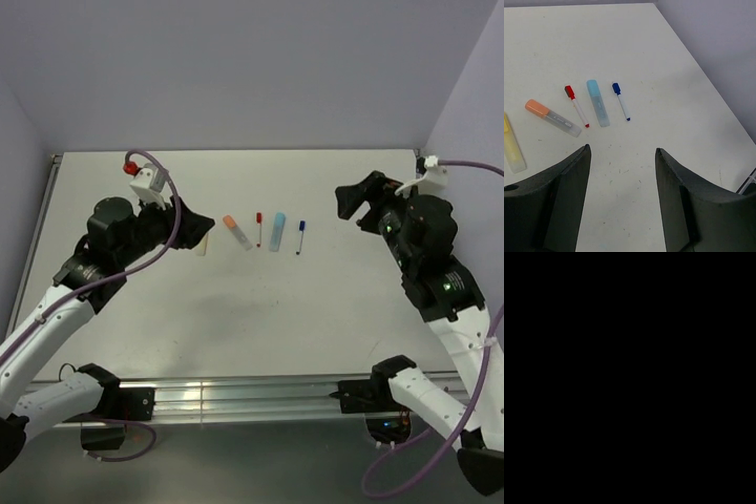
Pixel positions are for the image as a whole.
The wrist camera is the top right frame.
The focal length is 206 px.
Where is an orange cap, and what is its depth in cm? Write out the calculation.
Location: (537, 108)
Opposite edges: (527, 102), (546, 114)
Apparent size = √((546 - 527)² + (114 - 102)²) = 22 px
Physical size ≈ 4.4 cm
Distance = focal length · physical size / apparent size = 206 · 4.4 / 22 = 41.2 cm
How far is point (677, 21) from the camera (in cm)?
79.2
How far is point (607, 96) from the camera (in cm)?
51.1
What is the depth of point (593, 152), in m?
0.437
